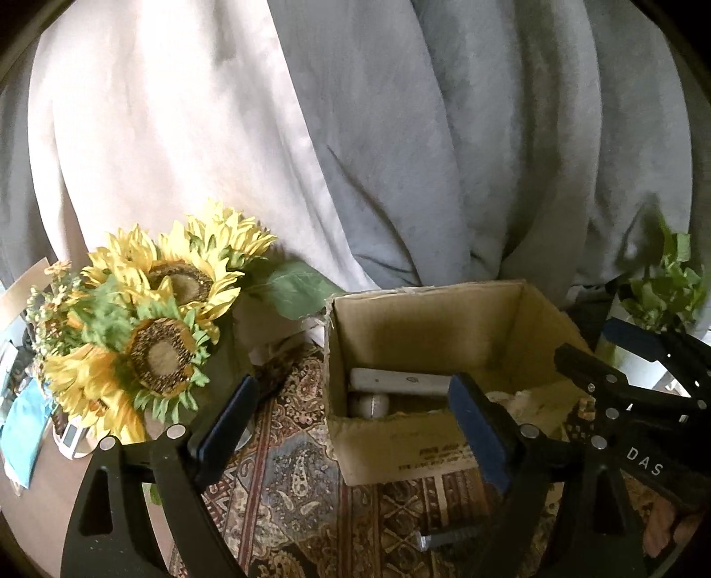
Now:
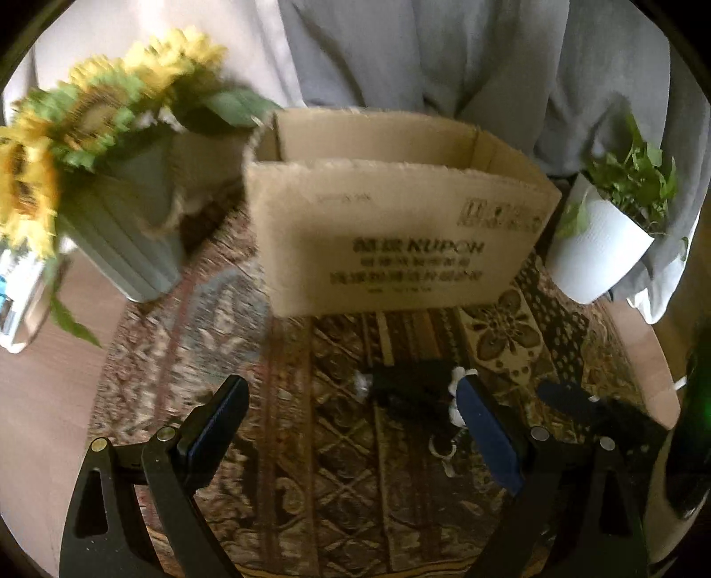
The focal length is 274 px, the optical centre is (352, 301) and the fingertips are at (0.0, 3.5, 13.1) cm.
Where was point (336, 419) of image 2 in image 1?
[400, 563]
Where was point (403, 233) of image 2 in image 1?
[460, 440]
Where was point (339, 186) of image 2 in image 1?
[405, 429]
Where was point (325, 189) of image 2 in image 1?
[393, 431]
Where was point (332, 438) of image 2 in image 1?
[397, 576]
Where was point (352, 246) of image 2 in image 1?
[417, 452]
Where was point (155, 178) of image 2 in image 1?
[224, 375]
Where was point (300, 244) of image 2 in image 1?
[372, 452]
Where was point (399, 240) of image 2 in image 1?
[457, 444]
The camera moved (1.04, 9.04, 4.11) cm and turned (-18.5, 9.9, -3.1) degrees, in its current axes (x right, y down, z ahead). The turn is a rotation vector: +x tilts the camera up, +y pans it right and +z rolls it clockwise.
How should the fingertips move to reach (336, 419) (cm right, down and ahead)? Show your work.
Match in image 1: (400, 563)
Lens distortion: too large to triangulate
Depth by eye ~ 19.1 cm
Right of the camera ~ -1.2 cm
Down from the camera ~ 8.8 cm
From the fingertips = (right, down, depth) - fingertips = (-1.2, 8.8, 19.1) - (0.0, 3.5, 13.1) = (-1.2, 5.3, 6.0) cm
Between the fingers? no
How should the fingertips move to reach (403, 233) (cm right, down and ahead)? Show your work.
Match in image 1: (460, 440)
Lens distortion: too large to triangulate
Depth by eye ~ 17.4 cm
Right of the camera ~ 3.4 cm
Down from the camera ~ -4.5 cm
From the fingertips = (right, down, depth) - fingertips = (3.4, -4.5, 17.4) - (0.0, 3.5, 13.1) = (3.4, -8.0, 4.3) cm
Between the fingers? no
